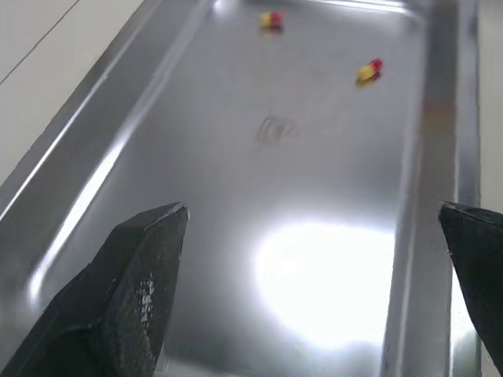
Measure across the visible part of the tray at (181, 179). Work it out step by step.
Real size ≈ 22.2 cm
Opposite edges: (8, 179), (477, 179)
Size in the image = 477 - 8 = 469 px
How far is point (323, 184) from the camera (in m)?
0.193
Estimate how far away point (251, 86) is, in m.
0.234
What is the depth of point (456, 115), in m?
0.186
